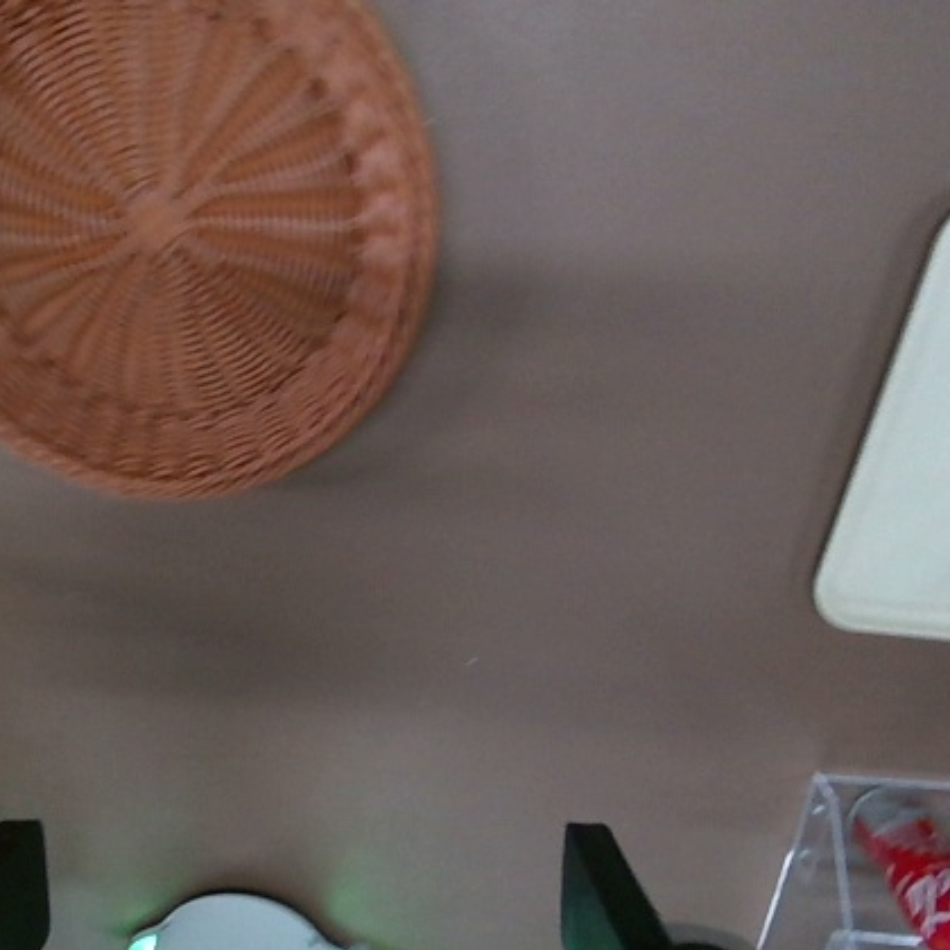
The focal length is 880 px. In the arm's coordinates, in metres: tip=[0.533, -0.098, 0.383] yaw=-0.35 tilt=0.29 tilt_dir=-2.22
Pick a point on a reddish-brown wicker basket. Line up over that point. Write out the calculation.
Reddish-brown wicker basket: pixel (141, 220)
Where the gripper would land: (409, 359)
Offset right in the picture ≈ -0.144 m
Offset up in the picture ≈ 0.079 m
Picture right, in the arm's axes = (cos(yaw), sin(yaw)) = (cos(-0.35), sin(-0.35)) = (0.939, -0.343)
Picture up, in the arm's axes = (-sin(yaw), cos(yaw)) = (0.343, 0.939)
Move = offset right * picture right + offset up * picture up = -0.144 * (0.939, -0.343) + 0.079 * (0.343, 0.939) = (-0.108, 0.124) m
Target = tip + move = (0.533, -0.098) + (-0.108, 0.124) = (0.425, 0.026) m
Distance to move = sqrt((-0.108)^2 + 0.124^2) = 0.164 m
Lined up before moving (within 0.02 m)? 0.164 >= 0.02, so no
